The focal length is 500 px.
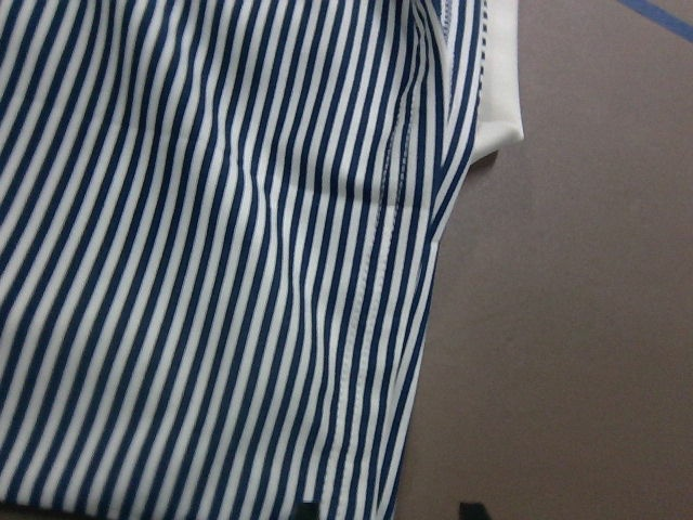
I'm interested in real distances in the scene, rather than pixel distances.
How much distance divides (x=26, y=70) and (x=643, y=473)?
28.1 centimetres

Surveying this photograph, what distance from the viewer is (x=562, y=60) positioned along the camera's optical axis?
238 millimetres

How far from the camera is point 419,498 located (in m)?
0.181

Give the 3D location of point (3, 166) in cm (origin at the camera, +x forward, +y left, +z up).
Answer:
(16.0, 11.1, 3.0)

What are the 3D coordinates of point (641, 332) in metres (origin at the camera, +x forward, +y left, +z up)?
(0.223, -0.131, -0.033)

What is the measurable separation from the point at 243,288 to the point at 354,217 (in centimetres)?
4.9

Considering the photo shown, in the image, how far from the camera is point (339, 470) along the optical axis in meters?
0.173

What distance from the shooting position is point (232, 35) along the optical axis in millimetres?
186

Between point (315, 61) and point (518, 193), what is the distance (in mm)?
102

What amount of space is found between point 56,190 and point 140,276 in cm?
3.9

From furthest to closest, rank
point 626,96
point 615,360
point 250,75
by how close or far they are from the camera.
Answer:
1. point 626,96
2. point 615,360
3. point 250,75

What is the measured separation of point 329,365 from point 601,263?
0.133 m

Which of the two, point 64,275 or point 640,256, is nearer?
point 64,275

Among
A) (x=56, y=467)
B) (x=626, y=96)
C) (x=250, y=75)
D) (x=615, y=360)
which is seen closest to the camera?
(x=56, y=467)

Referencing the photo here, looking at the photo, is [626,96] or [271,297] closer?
[271,297]

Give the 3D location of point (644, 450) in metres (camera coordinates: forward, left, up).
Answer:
(0.212, -0.126, -0.081)

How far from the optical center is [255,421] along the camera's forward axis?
167mm

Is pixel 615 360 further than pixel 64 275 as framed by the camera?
Yes

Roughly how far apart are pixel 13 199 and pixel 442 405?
0.537 ft

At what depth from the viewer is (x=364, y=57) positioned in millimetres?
199

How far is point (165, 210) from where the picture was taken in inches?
6.73

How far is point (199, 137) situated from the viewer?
0.174 metres

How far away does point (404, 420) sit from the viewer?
0.183 meters
